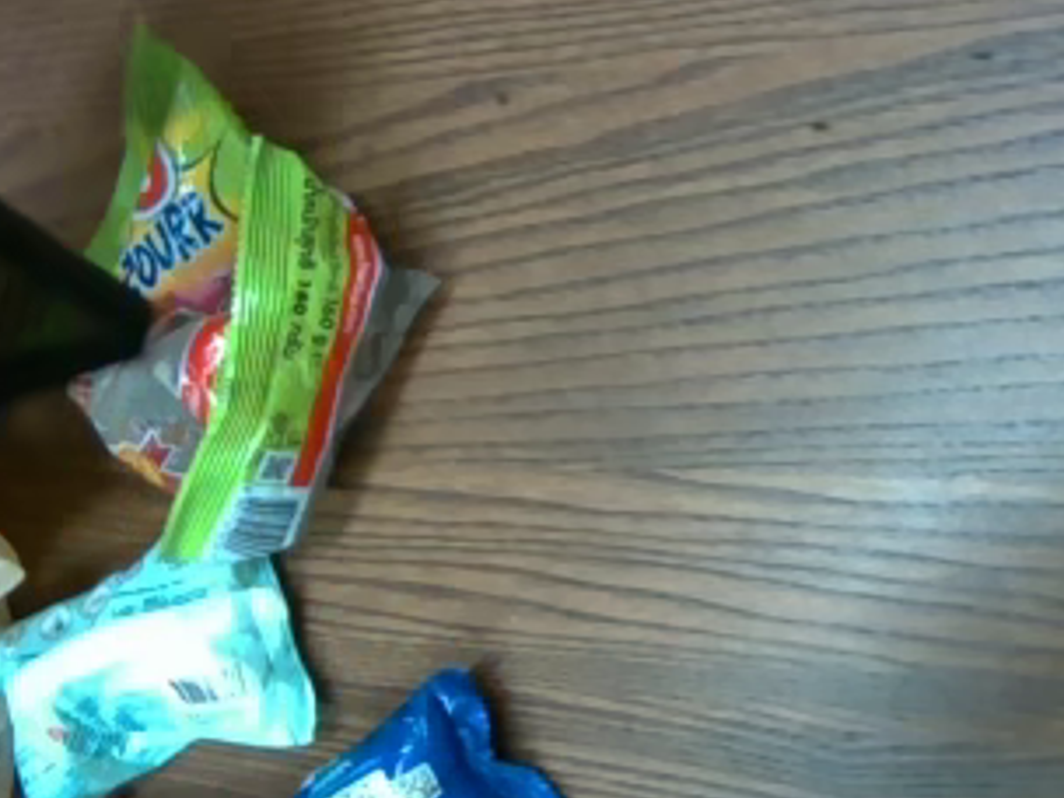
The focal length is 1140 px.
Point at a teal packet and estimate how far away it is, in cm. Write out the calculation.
Location: (155, 666)
Opposite edges: (102, 583), (169, 760)
Apparent span = √((169 - 102)² + (760 - 583)²) = 189 px
Physical span ≈ 6.2 cm
Depth = focal length × physical span / apparent span = 1140 × 6.2 / 189 = 37.4 cm
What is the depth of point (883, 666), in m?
0.322
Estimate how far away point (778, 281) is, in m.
0.325
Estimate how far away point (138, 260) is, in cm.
32.3
